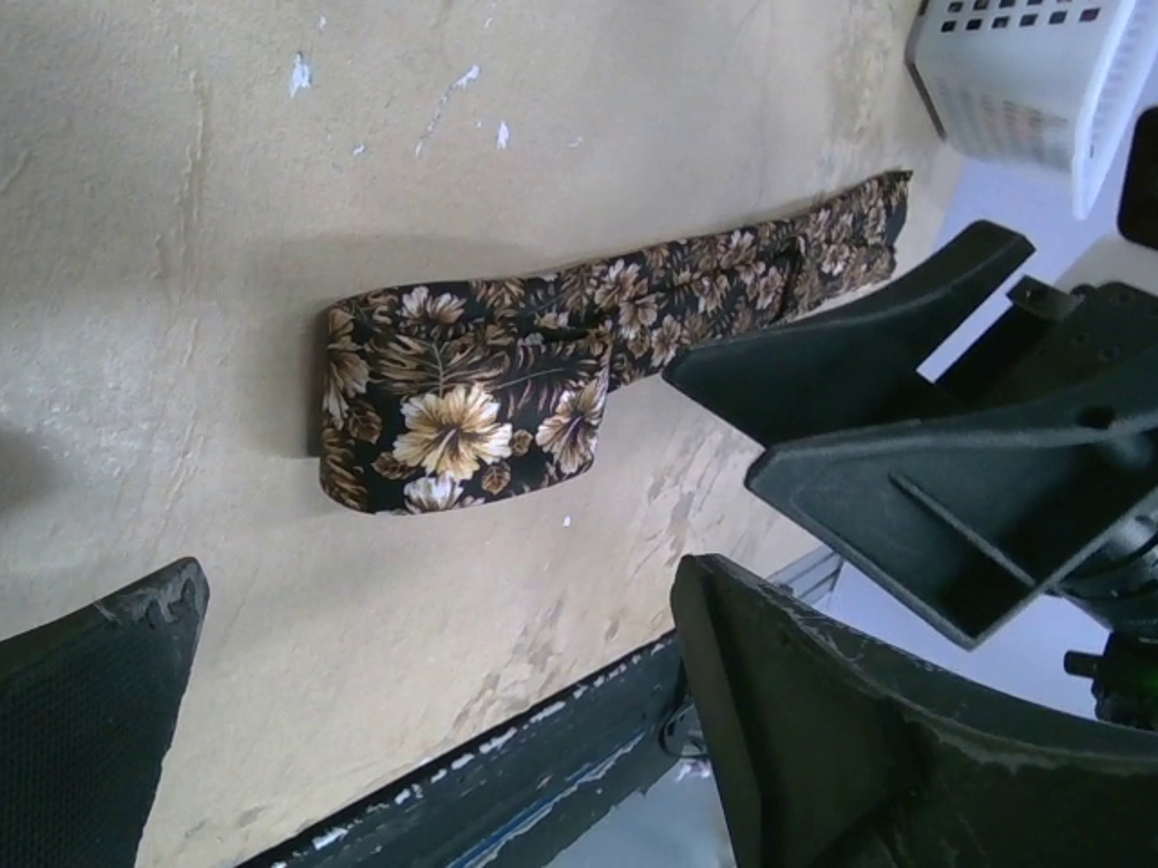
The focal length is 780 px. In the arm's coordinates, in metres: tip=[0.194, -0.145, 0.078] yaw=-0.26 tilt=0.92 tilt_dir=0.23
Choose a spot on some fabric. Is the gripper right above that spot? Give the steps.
Fabric: at (480, 366)
Spot straight below the gripper: (243, 461)
Error right in the picture ≈ 0.039 m
Error up in the picture ≈ 0.024 m
Picture right, in the arm's axes = (cos(yaw), sin(yaw)) = (cos(-0.26), sin(-0.26)) = (0.966, -0.257)
Picture up, in the arm's axes = (-sin(yaw), cos(yaw)) = (0.257, 0.966)
Move = error right × picture right + error up × picture up = 0.039 × (0.966, -0.257) + 0.024 × (0.257, 0.966) = (0.044, 0.013) m
Target = tip + move = (0.194, -0.145) + (0.044, 0.013) = (0.238, -0.132) m
Length of the move = √(0.044² + 0.013²) = 0.046 m
Lined up (within 0.02 m)? 0.046 ≥ 0.02, so no
